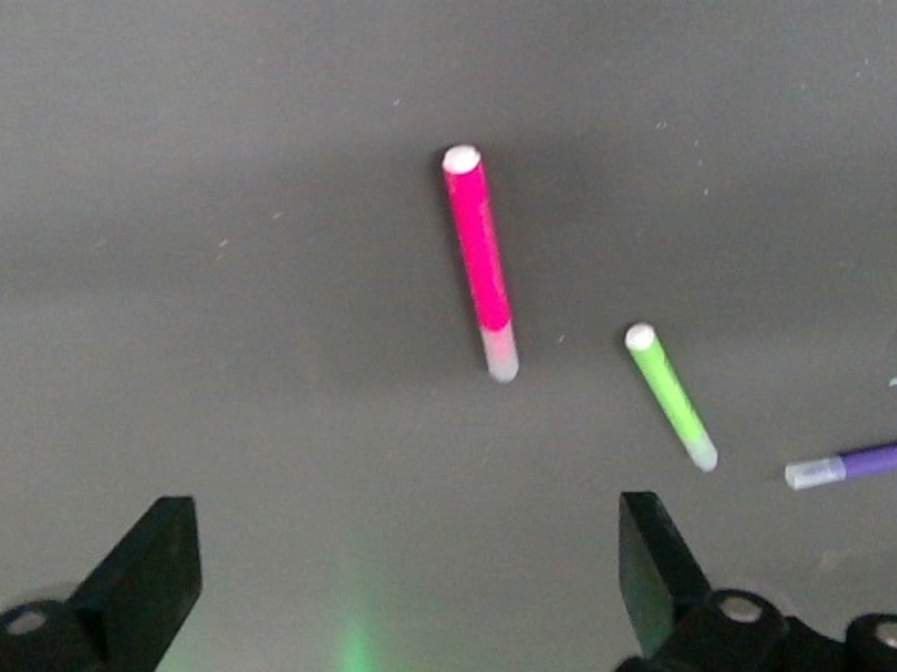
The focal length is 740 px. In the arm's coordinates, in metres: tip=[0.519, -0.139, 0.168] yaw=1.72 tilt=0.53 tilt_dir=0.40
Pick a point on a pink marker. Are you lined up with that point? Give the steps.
Pink marker: at (481, 260)
Where the gripper would land: (368, 177)
Error right in the image ≈ 0.047 m
Error up in the image ≈ -0.042 m
Image right, in the arm's axes = (cos(yaw), sin(yaw)) = (cos(1.72), sin(1.72)) = (-0.149, 0.989)
Image up, in the arm's axes = (-sin(yaw), cos(yaw)) = (-0.989, -0.149)
Move = error right * image right + error up * image up = 0.047 * (-0.149, 0.989) + (-0.042) * (-0.989, -0.149) = (0.035, 0.053) m
Goal = tip + move = (0.519, -0.139) + (0.035, 0.053) = (0.554, -0.086) m
Distance to move = sqrt(0.035^2 + 0.053^2) = 0.064 m
Lined up (within 0.02 m)? 0.064 >= 0.02, so no
